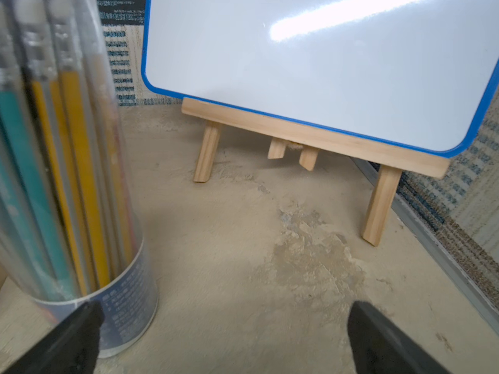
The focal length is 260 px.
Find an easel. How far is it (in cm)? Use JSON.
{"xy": [341, 33], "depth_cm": 21.0}
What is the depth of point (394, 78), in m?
0.205
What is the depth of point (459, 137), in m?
0.199
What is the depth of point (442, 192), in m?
0.304
